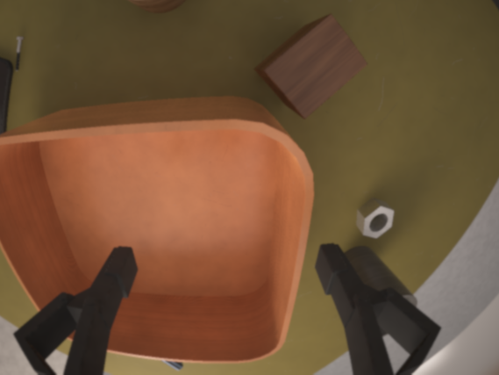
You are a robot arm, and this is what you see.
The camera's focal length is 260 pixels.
What tool-frame translation puts the tip on the bolt at <18, 52>? Measure in millimetres. Positive means right and up and forward.
-182, +130, +84
What tool-frame translation puts the tip on the surface at <111, 61>? Measure in millimetres. Count right and up and forward as positive.
-87, +107, +87
What tool-frame translation puts the tip on the surface at <420, 33>? Measure in millimetres. Count right and up and forward as positive.
+168, +144, +84
